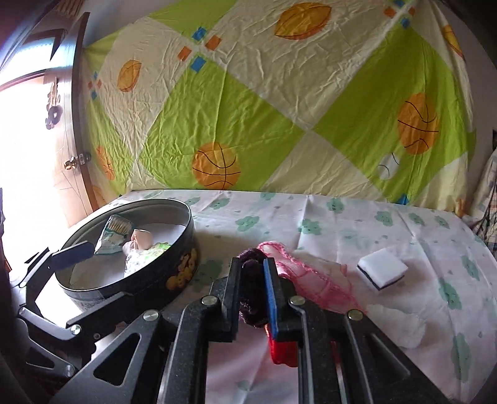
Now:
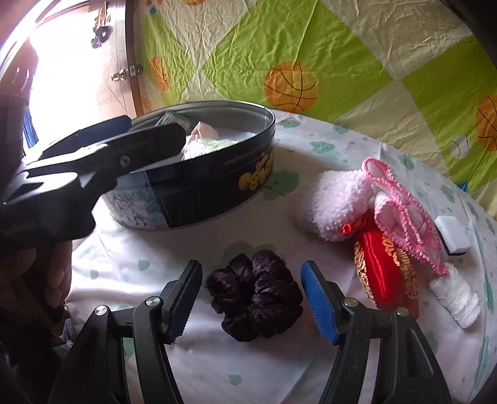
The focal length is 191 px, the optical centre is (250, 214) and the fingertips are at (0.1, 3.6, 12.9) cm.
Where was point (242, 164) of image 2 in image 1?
[167, 270]
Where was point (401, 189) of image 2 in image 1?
[295, 263]
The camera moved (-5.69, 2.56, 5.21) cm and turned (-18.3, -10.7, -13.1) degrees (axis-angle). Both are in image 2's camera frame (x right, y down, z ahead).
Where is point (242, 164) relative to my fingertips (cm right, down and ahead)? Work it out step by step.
Same point in image 1: (167, 270)
Lens distortion: too large to triangulate
Depth: about 16.9 cm
Right of the camera = (x - centre x) * depth / focal length = (242 - 250) * 16.9 / 191 = -0.7 cm
Down from the camera = (y - centre y) * depth / focal length = (164 - 214) * 16.9 / 191 = -4.4 cm
From the fingertips = (right, down, depth) - fingertips = (-0.7, -4.4, 16.9) - (0.1, 3.6, 12.9) = (-0.8, -8.0, 4.0) cm
Would closing now pinch that exact spot? no
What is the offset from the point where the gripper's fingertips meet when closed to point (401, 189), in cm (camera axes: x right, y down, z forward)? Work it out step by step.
Same point in image 1: (295, 263)
Lens distortion: too large to triangulate
Depth: about 11.4 cm
Right of the camera: about 11.7 cm
Down from the camera: about -1.9 cm
From the fingertips = (right, down, depth) - fingertips = (11.7, -1.9, 11.4) - (0.1, 3.6, 12.9) = (11.6, -5.5, -1.5) cm
Would closing now pinch that exact spot? no
